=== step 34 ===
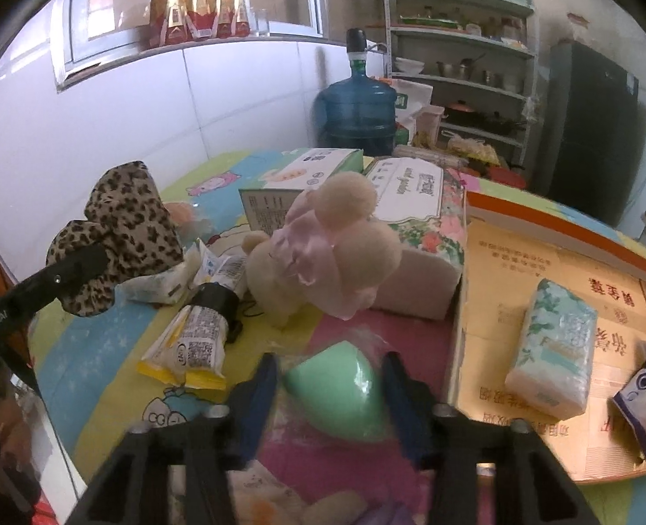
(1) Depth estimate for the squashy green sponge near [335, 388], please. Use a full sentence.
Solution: The camera sees the squashy green sponge near [335, 388] at a depth of 0.097 m.
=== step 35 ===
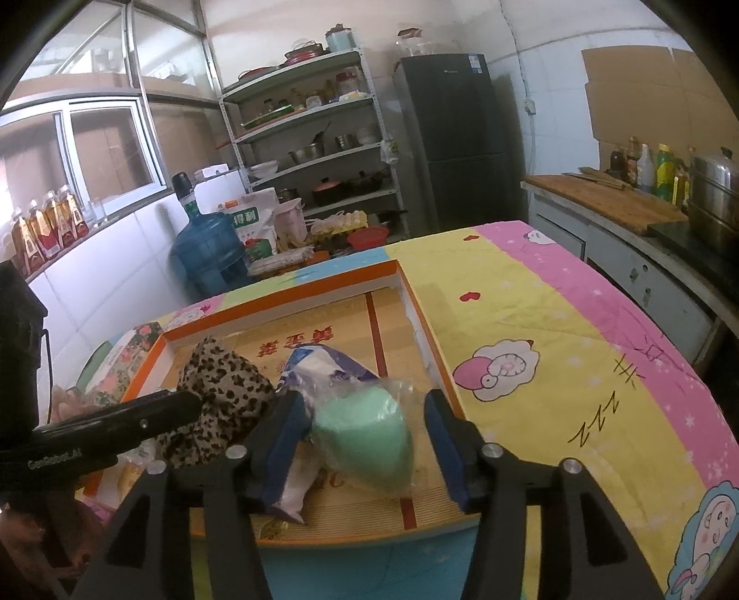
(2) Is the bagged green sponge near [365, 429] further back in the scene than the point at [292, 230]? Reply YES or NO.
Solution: NO
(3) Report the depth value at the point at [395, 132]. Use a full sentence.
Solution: Looking through the camera, the point at [395, 132] is about 1.773 m away.
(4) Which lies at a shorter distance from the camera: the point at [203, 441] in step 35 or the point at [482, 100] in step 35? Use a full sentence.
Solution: Looking at the point at [203, 441] in step 35 and the point at [482, 100] in step 35, the camera sits closer to the point at [203, 441] in step 35.
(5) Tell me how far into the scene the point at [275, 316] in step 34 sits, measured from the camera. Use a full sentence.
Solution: The distance between the lens and the point at [275, 316] in step 34 is 0.158 m.
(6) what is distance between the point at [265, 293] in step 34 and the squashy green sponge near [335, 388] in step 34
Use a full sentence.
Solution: As the crow flies, the point at [265, 293] in step 34 to the squashy green sponge near [335, 388] in step 34 is 0.074 m.
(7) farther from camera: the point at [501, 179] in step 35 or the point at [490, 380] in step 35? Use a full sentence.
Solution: In terms of distance to the camera, between the point at [501, 179] in step 35 and the point at [490, 380] in step 35 the larger belongs to the point at [501, 179] in step 35.
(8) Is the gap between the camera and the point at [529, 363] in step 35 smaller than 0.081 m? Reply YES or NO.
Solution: NO
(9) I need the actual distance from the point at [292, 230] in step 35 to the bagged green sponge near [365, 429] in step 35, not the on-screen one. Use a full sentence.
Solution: As the crow flies, the point at [292, 230] in step 35 to the bagged green sponge near [365, 429] in step 35 is 1.436 m.
